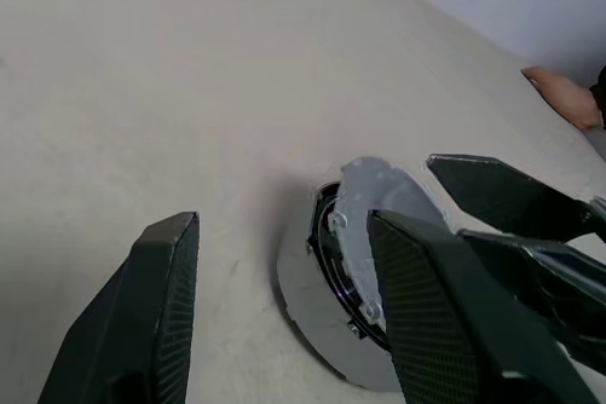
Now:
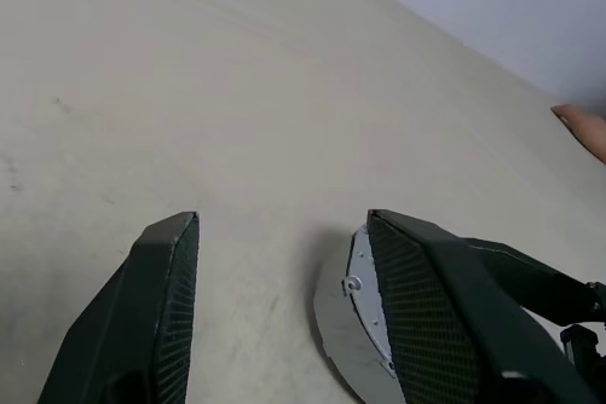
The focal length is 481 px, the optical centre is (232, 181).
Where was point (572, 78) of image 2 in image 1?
[541, 39]
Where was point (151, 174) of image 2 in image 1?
[97, 130]
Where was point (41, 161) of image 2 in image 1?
out of view
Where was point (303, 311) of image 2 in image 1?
[265, 273]
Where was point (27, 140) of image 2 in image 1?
out of view
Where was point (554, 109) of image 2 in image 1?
[524, 71]
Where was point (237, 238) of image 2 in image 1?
[194, 198]
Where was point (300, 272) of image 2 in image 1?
[263, 233]
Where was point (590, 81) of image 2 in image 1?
[559, 43]
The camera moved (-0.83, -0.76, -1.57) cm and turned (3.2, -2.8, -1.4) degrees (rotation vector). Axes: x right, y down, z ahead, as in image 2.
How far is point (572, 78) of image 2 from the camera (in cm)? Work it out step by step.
Same point in image 1: (541, 39)
Lens distortion: small
Without the rotation = (541, 39) rotated by (-3.2, 2.8, 1.4) degrees = (574, 72)
Parallax in y = 72 - 78 = -6 px, too small to triangulate
Estimated depth ≈ 86.9 cm
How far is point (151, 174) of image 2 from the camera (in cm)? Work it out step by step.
Same point in image 1: (97, 130)
Lens distortion: small
Without the rotation = (97, 130) rotated by (-3.2, 2.8, 1.4) degrees = (124, 155)
Parallax in x = 124 - 151 = -27 px
Pixels from centre = 124 - 232 = -108 px
Depth = (focal length × move right - pixels from centre × move ahead) / parallax = (481 × (-0.83) - (-108) × (-1.57)) / (-27) = (-399.23 - 169.56) / (-27) = -568.79 / (-27) = 21.1 cm
